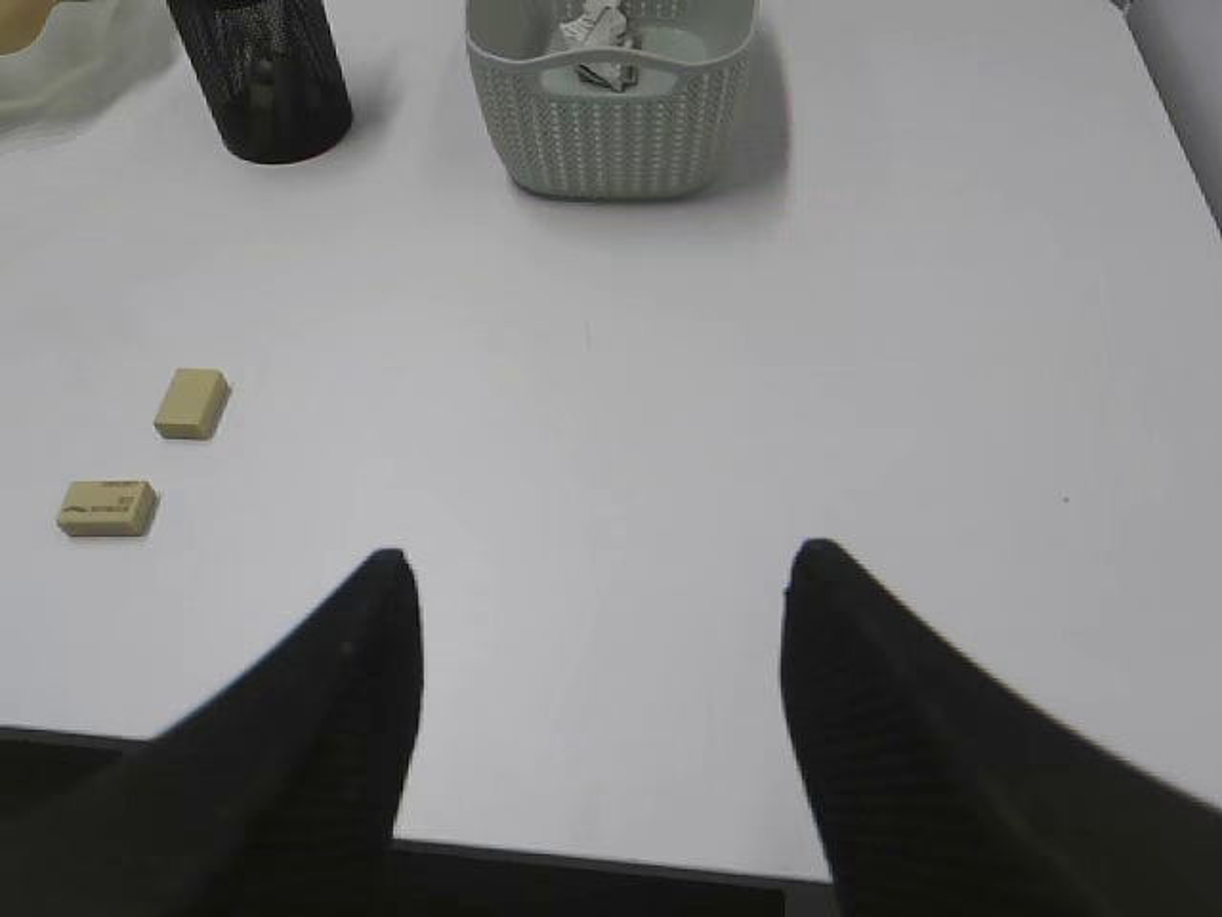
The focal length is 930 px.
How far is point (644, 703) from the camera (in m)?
0.345
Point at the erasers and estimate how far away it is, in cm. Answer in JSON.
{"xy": [107, 509], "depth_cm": 38.6}
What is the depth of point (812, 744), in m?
0.109
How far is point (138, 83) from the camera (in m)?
0.588
